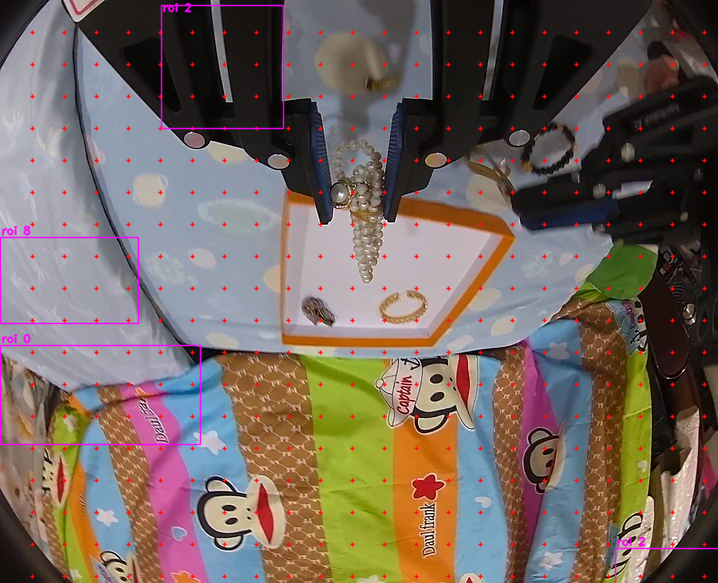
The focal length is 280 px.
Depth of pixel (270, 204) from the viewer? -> 21.7 centimeters
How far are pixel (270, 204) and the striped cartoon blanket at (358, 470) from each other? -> 48.0 centimeters
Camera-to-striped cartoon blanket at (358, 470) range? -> 43.8 centimeters
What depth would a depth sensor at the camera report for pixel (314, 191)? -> 9.7 centimeters
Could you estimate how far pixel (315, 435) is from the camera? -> 43.3 centimeters
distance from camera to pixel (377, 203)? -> 11.6 centimeters
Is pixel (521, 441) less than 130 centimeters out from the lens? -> Yes
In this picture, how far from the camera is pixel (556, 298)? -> 38.0 centimeters
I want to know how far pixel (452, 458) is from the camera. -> 44.8 centimeters
